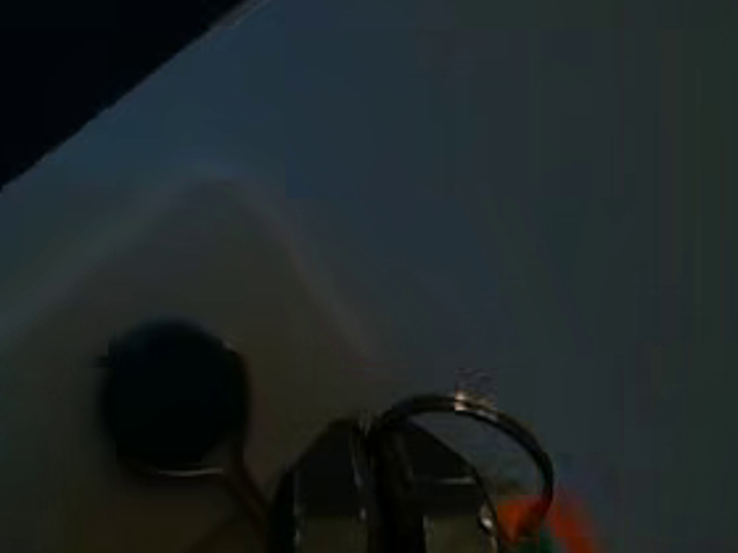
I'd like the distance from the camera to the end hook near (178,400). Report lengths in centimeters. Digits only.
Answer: 12.7
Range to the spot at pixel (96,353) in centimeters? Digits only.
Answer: 12.6
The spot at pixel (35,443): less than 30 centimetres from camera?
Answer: yes
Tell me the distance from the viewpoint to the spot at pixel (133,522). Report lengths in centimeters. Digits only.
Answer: 12.6
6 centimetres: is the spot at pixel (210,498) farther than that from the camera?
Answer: yes
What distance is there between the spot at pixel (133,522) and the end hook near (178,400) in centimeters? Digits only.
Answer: 1.6
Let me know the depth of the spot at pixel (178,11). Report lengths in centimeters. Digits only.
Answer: 13.8
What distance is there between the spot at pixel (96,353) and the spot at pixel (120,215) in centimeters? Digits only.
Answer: 1.7
